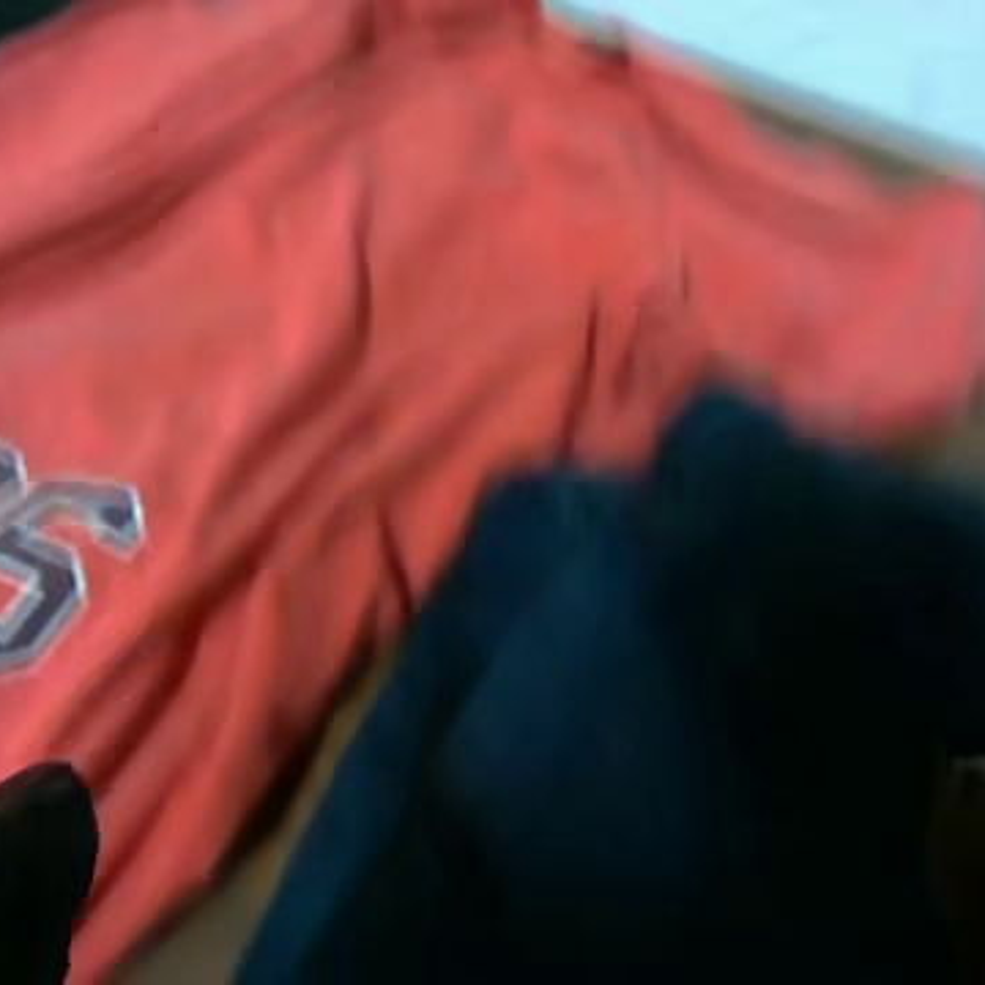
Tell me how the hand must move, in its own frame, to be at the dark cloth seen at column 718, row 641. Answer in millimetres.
It's 50 mm to the right, 56 mm down and 109 mm forward in the gripper's frame.
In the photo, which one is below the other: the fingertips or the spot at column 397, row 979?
In the photo, the spot at column 397, row 979 is below the fingertips.
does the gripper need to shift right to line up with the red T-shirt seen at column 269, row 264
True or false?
false
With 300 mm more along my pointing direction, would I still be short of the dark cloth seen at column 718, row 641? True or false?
false
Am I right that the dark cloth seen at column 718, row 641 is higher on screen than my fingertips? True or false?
True.
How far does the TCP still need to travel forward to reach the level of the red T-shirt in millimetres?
192 mm from the fingertips.
